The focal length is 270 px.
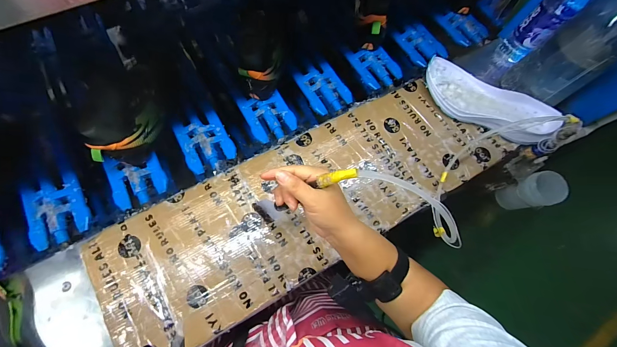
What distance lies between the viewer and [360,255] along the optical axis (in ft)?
1.09

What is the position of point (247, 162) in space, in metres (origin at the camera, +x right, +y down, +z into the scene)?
(-0.112, -0.020, 0.502)

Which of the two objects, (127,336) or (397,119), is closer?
(127,336)

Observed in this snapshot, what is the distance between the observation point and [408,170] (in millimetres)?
526

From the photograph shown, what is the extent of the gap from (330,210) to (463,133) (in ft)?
1.35

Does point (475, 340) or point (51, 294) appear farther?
point (51, 294)

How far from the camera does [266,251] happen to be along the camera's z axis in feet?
1.49

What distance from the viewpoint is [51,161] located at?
516 mm

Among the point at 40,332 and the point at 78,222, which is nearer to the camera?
the point at 40,332

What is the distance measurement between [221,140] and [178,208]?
164 millimetres

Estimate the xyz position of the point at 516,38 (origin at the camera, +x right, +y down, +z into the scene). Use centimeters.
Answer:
(44.3, -28.8, 58.2)

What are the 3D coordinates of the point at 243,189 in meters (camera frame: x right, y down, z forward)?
(-0.114, 0.028, 0.483)

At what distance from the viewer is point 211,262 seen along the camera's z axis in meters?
0.44

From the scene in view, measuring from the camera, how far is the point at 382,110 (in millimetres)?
567

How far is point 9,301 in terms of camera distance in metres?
0.40

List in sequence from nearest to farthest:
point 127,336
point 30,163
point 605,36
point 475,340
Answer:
point 475,340 → point 127,336 → point 605,36 → point 30,163

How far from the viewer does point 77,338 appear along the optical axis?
0.40 metres

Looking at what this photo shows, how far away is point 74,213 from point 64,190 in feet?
0.17

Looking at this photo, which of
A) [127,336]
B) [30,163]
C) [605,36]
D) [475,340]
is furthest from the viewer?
[30,163]

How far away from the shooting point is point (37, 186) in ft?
1.64

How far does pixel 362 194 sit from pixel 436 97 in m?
0.26

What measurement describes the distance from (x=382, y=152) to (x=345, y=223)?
25.2cm

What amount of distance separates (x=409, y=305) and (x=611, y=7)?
54.2 cm
